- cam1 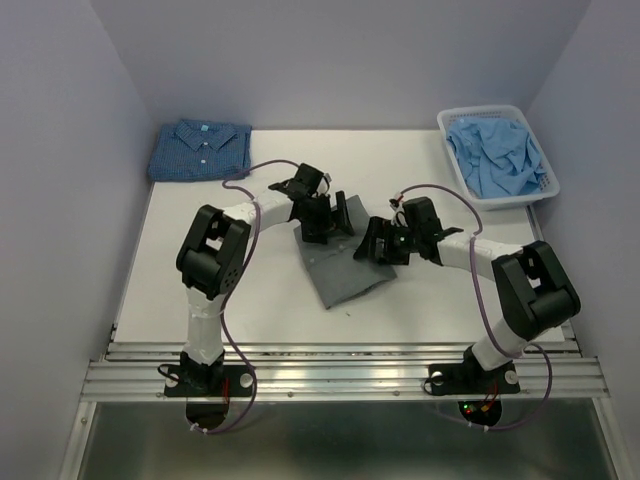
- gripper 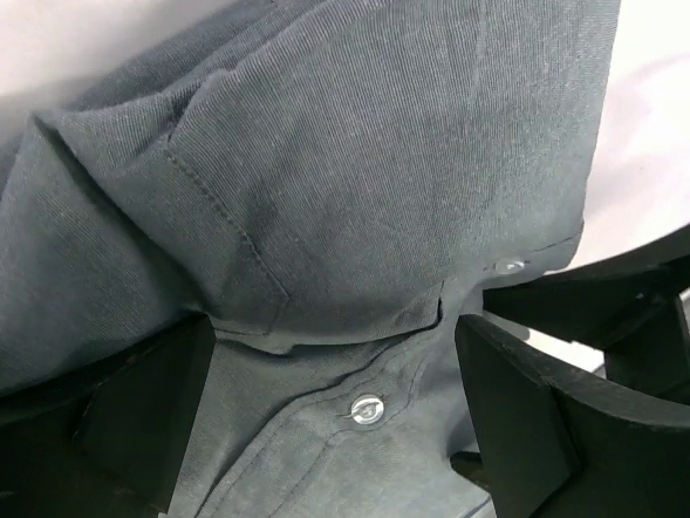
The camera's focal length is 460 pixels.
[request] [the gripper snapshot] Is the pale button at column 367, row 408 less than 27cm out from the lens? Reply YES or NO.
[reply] YES
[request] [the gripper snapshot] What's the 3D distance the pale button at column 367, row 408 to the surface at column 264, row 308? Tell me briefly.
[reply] Around 7.6cm.
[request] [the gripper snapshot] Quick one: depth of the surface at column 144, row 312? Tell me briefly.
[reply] About 10.9cm.
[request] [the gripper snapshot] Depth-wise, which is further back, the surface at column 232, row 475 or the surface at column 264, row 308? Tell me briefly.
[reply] The surface at column 232, row 475.
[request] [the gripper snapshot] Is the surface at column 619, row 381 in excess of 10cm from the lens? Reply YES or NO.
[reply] YES
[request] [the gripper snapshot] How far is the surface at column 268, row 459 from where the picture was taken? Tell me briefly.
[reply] The surface at column 268, row 459 sits about 17.8cm away.
